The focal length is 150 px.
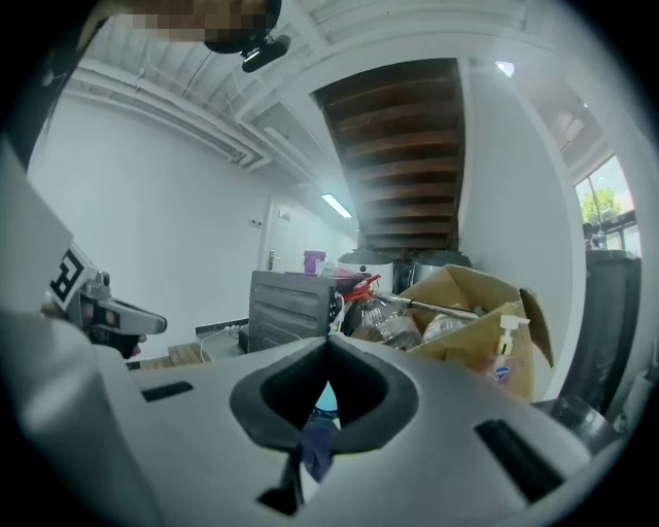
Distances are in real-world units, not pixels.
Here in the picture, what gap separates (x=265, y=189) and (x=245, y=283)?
4.647 feet

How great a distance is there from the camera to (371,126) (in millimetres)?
1133

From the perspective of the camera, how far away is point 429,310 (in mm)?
519

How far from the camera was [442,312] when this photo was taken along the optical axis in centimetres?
46.5

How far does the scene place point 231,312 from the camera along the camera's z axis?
1777 millimetres

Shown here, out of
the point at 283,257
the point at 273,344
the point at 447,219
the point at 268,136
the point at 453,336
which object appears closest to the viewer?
the point at 453,336

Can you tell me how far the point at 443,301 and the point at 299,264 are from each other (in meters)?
2.518

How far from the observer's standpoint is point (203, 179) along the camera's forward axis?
137.9 centimetres

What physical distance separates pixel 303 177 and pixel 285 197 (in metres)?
0.458

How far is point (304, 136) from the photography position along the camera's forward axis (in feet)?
5.308

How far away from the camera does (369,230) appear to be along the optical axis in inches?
85.00

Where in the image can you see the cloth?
[317,450]

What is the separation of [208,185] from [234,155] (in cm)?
50.8

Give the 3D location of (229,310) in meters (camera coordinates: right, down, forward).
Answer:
(-1.303, 0.647, 1.754)

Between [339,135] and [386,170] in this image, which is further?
[386,170]

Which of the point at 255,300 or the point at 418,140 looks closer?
the point at 255,300

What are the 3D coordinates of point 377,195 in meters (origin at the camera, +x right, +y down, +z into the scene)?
(0.555, -0.766, 1.696)

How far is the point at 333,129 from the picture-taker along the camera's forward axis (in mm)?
1243
